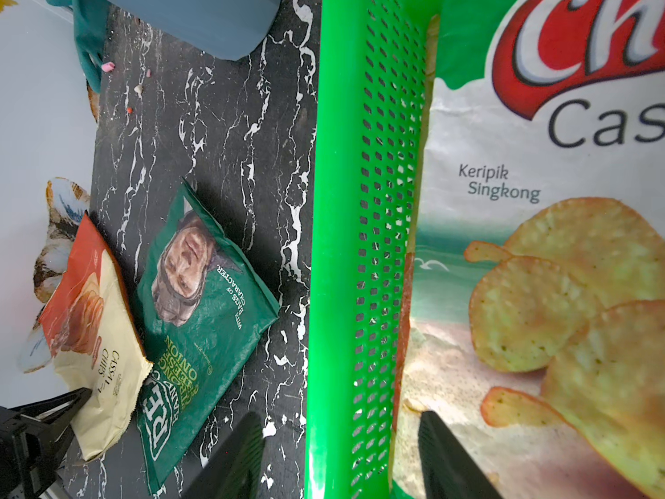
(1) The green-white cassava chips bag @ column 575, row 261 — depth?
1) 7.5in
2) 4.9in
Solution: 2
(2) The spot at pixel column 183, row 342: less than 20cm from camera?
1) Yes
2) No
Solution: 2
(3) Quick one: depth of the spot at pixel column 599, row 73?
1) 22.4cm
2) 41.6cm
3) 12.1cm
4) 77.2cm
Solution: 3
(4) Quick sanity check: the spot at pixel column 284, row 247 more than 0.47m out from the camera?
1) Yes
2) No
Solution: 2
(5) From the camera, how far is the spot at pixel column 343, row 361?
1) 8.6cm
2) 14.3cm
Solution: 2
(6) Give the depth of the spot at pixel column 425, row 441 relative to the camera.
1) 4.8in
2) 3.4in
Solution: 2
